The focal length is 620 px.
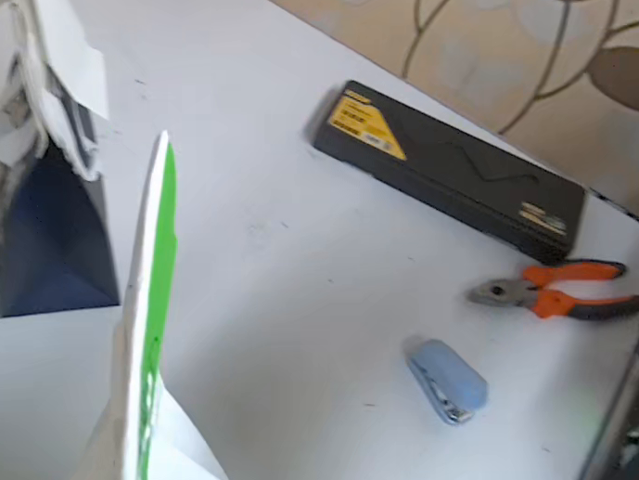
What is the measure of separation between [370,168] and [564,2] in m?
0.254

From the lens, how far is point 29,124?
13.95 inches

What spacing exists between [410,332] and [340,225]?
11.1cm

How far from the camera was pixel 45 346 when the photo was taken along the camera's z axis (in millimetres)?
447

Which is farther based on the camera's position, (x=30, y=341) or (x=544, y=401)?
(x=544, y=401)

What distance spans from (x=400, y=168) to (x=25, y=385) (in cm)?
39.9

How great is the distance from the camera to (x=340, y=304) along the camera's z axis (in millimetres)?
562

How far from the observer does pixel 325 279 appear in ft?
1.877

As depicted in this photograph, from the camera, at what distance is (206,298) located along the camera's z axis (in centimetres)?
52.1

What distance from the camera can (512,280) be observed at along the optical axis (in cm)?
62.0

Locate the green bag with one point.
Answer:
[151,296]

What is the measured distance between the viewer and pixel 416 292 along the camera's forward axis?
597mm

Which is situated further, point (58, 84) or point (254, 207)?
point (254, 207)

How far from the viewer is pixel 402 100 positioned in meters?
0.738

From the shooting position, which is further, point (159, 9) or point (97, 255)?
point (159, 9)

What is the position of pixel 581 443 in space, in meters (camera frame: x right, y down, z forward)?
(0.186, 0.147, 0.561)

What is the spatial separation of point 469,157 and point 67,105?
0.420 m

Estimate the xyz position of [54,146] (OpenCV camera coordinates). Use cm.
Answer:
(-15.7, -5.3, 34.6)
